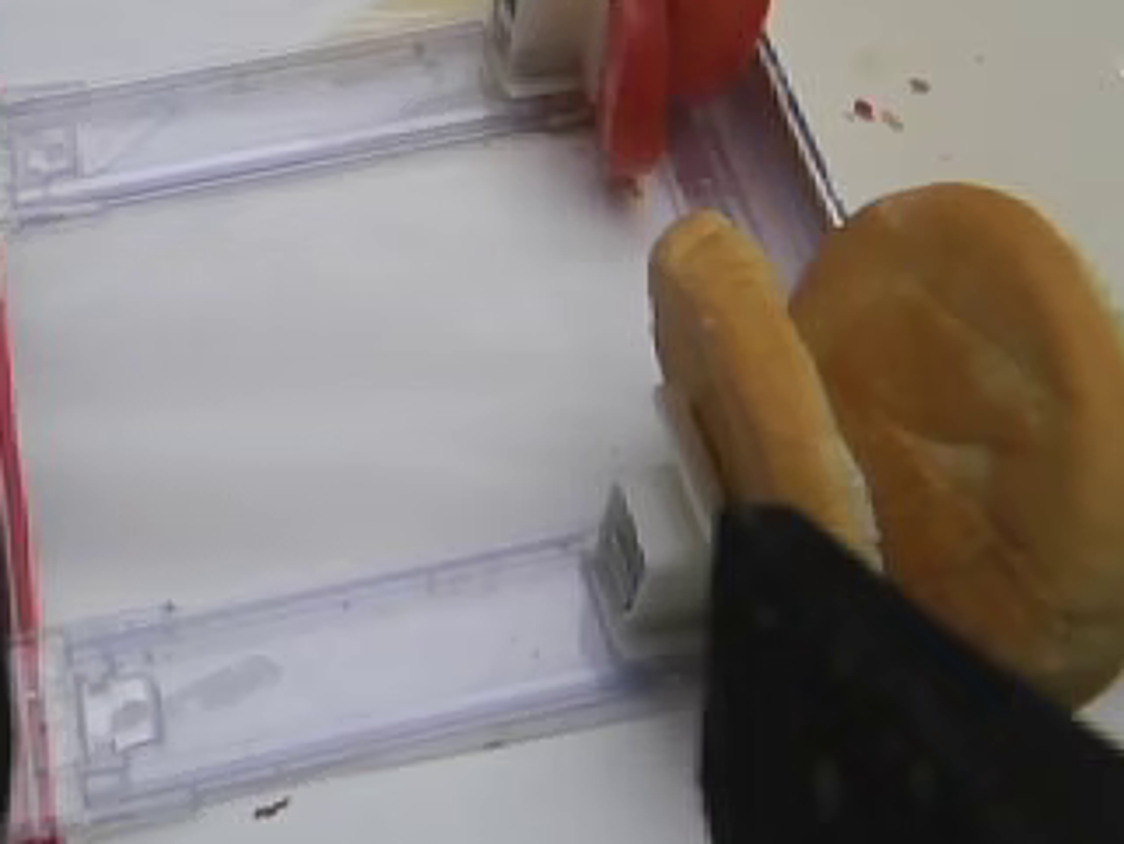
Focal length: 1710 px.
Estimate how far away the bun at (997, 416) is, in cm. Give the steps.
True span: about 8.5 cm
Opposite edges: (913, 192), (1099, 687)
Apparent span = sqrt((1099 - 913)^2 + (687 - 192)^2) = 529 px
Depth = focal length * true span / apparent span = 1710 * 8.5 / 529 = 27.5 cm
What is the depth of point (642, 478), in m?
0.307
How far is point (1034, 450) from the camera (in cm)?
26.6
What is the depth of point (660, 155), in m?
0.371
